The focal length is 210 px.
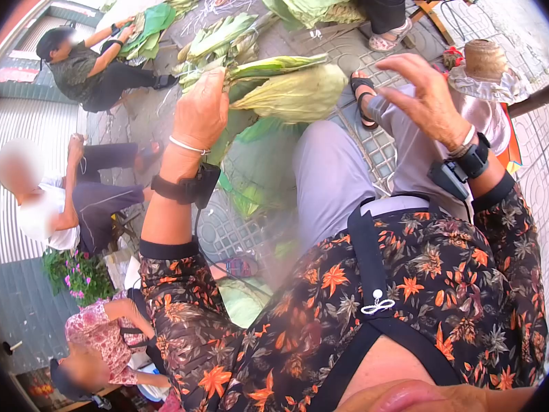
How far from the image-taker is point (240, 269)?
2.760 ft

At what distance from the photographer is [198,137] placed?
254mm

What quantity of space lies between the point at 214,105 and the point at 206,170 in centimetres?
10.3

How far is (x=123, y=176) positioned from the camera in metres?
1.225

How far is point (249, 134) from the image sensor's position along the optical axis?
73.9cm

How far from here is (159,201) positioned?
259mm

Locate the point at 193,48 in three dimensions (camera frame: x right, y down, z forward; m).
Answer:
(-0.380, -0.730, 0.727)

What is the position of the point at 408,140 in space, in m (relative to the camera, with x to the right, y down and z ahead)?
(0.230, -0.110, 0.296)

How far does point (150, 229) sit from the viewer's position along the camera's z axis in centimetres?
25.8

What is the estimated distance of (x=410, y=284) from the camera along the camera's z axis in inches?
7.10

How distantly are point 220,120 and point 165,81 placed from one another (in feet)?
3.576

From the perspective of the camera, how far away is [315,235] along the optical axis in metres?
0.399

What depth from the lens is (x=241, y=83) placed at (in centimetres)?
32.6

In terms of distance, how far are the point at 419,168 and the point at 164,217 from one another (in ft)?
1.313

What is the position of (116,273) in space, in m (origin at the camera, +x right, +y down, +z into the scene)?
(-1.123, 0.494, 1.137)

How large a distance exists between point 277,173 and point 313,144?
1.071 ft

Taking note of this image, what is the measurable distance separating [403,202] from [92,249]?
1249 mm

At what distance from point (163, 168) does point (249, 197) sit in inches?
19.92
